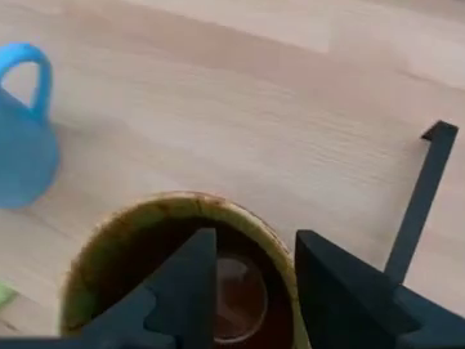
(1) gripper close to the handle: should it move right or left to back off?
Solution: right
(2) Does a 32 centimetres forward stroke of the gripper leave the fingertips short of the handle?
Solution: no
